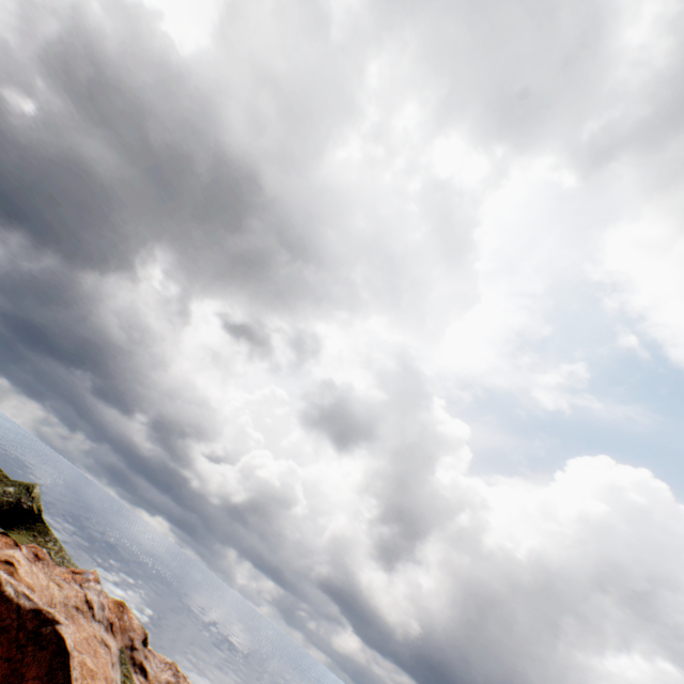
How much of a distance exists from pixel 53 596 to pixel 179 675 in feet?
70.0

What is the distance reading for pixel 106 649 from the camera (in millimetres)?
30125

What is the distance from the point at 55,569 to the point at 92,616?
550 cm

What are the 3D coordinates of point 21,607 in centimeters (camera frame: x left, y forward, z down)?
(2123, 2269, 1762)

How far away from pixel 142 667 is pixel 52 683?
19779 mm

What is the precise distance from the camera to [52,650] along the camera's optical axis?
854 inches

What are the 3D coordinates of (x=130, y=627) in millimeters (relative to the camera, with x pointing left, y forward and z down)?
(22450, 36375, 30407)

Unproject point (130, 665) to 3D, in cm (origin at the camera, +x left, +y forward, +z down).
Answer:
(2125, 3444, 3255)

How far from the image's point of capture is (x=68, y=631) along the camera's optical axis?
905 inches

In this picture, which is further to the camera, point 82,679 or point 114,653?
point 114,653

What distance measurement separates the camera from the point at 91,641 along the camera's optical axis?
1141 inches

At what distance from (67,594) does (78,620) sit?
229 cm

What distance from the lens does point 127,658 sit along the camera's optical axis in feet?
112

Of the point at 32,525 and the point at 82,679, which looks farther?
the point at 32,525

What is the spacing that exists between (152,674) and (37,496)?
79.9 feet

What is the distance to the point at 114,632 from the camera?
34.0 m

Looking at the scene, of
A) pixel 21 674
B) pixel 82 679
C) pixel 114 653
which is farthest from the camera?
pixel 114 653

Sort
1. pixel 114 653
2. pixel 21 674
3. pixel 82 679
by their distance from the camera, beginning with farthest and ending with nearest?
pixel 114 653, pixel 82 679, pixel 21 674

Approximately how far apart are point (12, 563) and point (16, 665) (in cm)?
684

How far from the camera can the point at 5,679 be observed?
67.1 feet

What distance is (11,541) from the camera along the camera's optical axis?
2820 centimetres

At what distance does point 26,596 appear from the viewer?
2331 centimetres
